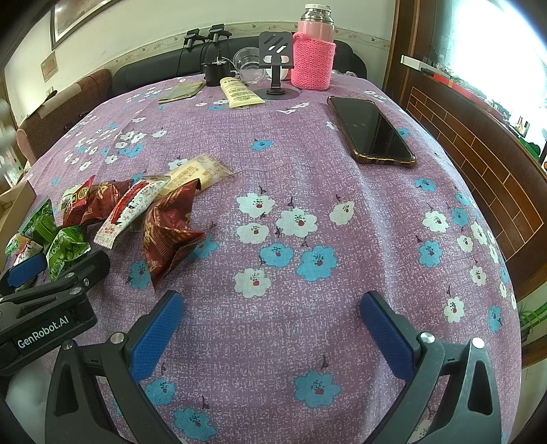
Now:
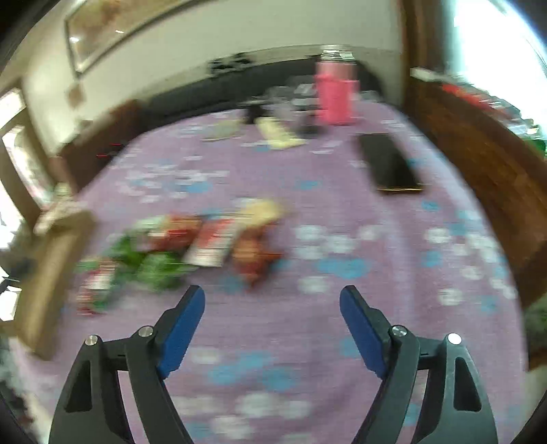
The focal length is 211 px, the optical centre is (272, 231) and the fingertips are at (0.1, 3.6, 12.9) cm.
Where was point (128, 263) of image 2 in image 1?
[40, 241]
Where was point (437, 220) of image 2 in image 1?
[432, 202]
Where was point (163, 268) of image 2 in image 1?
[66, 249]
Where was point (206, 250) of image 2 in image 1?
[111, 225]
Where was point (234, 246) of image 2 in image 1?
[142, 219]
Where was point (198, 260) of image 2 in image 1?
[102, 238]
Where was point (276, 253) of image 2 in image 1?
[198, 233]
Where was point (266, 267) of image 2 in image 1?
[183, 253]
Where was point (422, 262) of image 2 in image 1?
[413, 254]
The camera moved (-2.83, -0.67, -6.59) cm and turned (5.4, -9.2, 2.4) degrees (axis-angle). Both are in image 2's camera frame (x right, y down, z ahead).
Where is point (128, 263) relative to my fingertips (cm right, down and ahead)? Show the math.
Same point in image 1: (40, 241)
Lens distortion: too large to triangulate
Estimated depth ~ 20.7 cm
Right of the camera ~ -17.3 cm
Down from the camera ~ 3.8 cm
From the fingertips = (right, down, depth) - fingertips = (-17.3, 3.8, 20.7) - (0.1, 3.6, 12.9) = (-17.4, 0.2, 7.8) cm
Is that point where the fingertips would close? no
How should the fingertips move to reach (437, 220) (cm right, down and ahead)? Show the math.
Same point in image 1: (432, 202)
Lens distortion: too large to triangulate
Estimated depth ~ 18.7 cm
Right of the camera ~ 19.0 cm
Down from the camera ~ -1.3 cm
From the fingertips = (right, down, depth) - fingertips = (19.0, -1.3, 18.7) - (0.1, 3.6, 12.9) = (18.9, -4.9, 5.8) cm
Is that point where the fingertips would close? no
